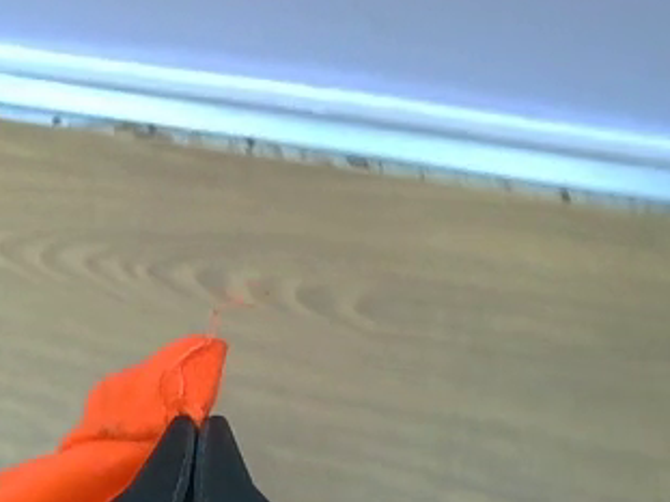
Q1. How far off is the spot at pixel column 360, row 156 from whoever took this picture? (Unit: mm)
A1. 389

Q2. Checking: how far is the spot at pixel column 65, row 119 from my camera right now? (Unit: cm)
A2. 38.7

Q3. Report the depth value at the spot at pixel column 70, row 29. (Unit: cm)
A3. 39.5

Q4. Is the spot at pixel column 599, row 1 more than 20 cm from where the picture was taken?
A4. Yes

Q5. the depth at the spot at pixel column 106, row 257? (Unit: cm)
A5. 34.7

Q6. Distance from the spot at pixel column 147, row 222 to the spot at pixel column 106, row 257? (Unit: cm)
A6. 2.3

